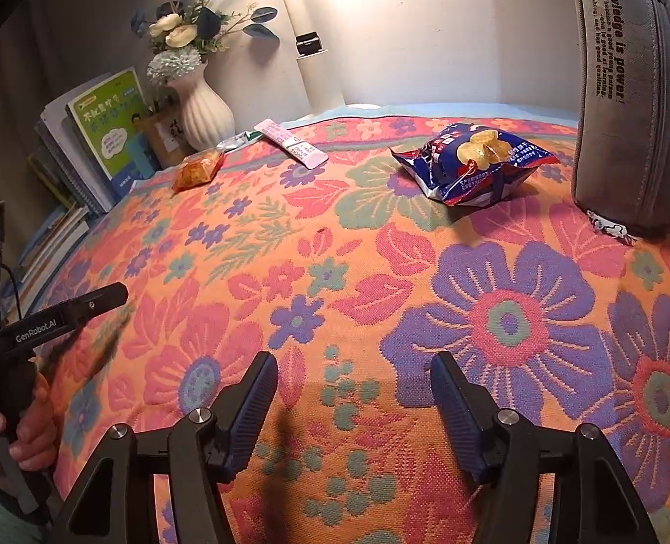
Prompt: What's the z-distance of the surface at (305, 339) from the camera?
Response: 150 mm.

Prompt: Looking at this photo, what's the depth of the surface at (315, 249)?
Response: 198 mm.

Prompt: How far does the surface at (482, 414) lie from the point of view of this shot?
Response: 71 mm.

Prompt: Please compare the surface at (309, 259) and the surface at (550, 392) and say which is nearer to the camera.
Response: The surface at (550, 392).

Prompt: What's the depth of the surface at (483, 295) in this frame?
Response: 134 mm.

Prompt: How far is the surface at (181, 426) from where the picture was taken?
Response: 68 mm.

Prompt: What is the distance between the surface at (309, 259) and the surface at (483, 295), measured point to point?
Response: 108 mm.

